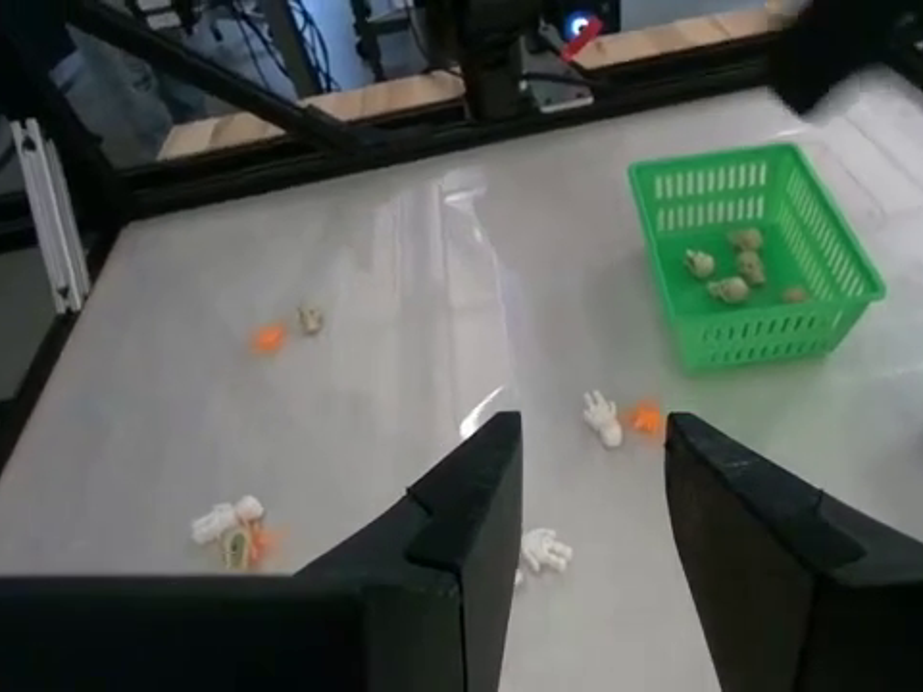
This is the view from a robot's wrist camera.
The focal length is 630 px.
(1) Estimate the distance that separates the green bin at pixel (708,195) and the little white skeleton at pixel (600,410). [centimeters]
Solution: 17.9 cm
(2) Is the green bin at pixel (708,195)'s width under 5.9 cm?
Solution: no
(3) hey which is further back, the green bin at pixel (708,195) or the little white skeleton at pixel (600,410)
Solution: the green bin
